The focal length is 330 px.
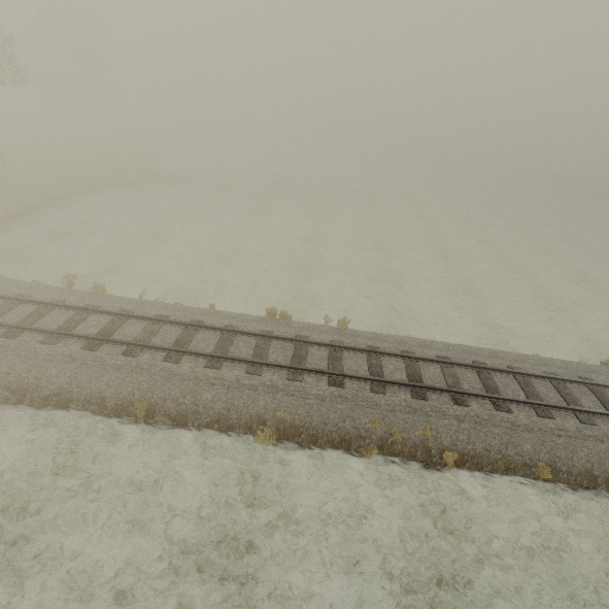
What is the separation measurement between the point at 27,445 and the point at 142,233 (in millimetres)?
15969

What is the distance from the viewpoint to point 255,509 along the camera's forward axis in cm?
865

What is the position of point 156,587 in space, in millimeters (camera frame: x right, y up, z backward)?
(-3243, -6201, -7081)

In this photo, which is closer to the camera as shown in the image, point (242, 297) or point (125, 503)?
point (125, 503)

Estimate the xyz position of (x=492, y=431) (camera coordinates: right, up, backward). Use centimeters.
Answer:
(596, -403, -1030)

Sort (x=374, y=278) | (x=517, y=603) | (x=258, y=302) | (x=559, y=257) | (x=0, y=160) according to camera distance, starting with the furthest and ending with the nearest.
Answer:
(x=559, y=257) > (x=0, y=160) > (x=374, y=278) > (x=258, y=302) > (x=517, y=603)

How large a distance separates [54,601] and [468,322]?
18844 mm

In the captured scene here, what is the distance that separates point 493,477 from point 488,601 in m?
3.12

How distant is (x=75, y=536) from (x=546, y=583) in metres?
11.5

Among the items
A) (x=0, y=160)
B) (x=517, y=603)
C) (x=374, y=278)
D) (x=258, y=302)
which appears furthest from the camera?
(x=0, y=160)

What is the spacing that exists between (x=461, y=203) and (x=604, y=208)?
26.1 meters

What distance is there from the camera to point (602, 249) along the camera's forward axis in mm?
31708

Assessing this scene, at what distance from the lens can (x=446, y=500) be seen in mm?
9395

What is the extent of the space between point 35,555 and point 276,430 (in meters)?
6.09

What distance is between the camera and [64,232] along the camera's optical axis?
2093 centimetres

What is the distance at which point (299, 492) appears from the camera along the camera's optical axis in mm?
9165

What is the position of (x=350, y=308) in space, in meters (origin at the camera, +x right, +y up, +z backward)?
(2.52, -0.24, -17.82)

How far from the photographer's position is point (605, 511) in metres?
9.58

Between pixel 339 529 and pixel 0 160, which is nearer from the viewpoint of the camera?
pixel 339 529

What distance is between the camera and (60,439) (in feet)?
31.8

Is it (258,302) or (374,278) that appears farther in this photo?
(374,278)
